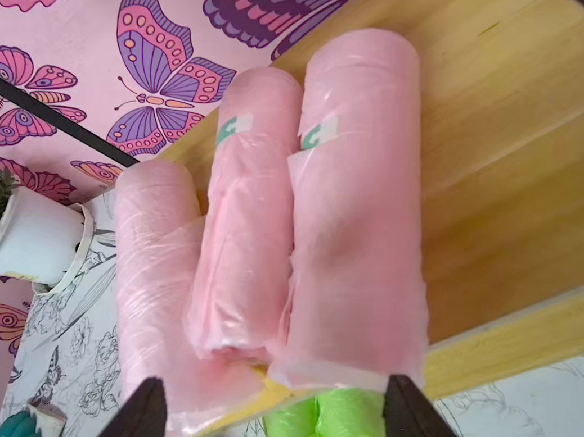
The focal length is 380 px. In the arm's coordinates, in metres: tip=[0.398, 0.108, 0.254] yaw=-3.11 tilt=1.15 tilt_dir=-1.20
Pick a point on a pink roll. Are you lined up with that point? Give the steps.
Pink roll: at (359, 314)
Going straight down, the gripper lands at: (488, 429)
Offset right in the picture ≈ 0.011 m (measured parallel to the ground, though from here the point appears left of the landing spot)
Offset up in the picture ≈ 0.025 m
Picture right, in the arm's axes = (cos(yaw), sin(yaw)) = (cos(-3.11), sin(-3.11)) = (-1.000, -0.032)
Picture up, in the arm's axes = (-sin(yaw), cos(yaw)) = (0.032, -1.000)
Move = offset right * picture right + offset up * picture up = 0.011 * (-1.000, -0.032) + 0.025 * (0.032, -1.000) = (-0.010, -0.025) m
Goal = tip + move = (0.398, 0.108) + (-0.010, -0.025) = (0.388, 0.083) m
Distance to move = sqrt((-0.010)^2 + (-0.025)^2) = 0.027 m
Lined up (within 0.02 m)? 0.027 >= 0.02, so no
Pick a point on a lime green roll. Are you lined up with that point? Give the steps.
Lime green roll: at (352, 408)
Going straight down, the gripper lands at: (488, 429)
Offset right in the picture ≈ -0.071 m
Offset up in the picture ≈ 0.010 m
Picture right, in the arm's axes = (cos(yaw), sin(yaw)) = (cos(-3.11), sin(-3.11)) = (-1.000, -0.032)
Picture up, in the arm's axes = (-sin(yaw), cos(yaw)) = (0.032, -1.000)
Move = offset right * picture right + offset up * picture up = -0.071 * (-1.000, -0.032) + 0.010 * (0.032, -1.000) = (0.071, -0.008) m
Goal = tip + move = (0.398, 0.108) + (0.071, -0.008) = (0.469, 0.100) m
Distance to move = sqrt(0.071^2 + (-0.008)^2) = 0.071 m
Lined up (within 0.02 m)? 0.071 >= 0.02, so no
